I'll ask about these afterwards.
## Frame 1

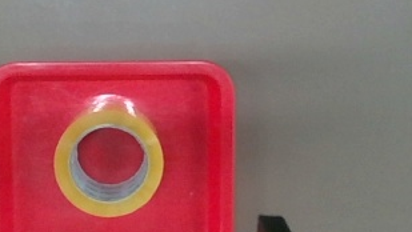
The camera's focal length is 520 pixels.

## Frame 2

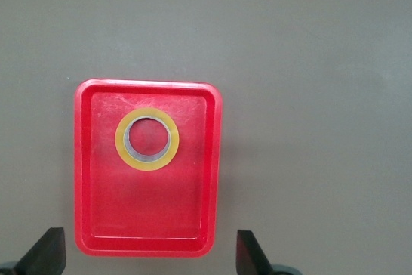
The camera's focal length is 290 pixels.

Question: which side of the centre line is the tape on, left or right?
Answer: left

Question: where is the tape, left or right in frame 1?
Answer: left

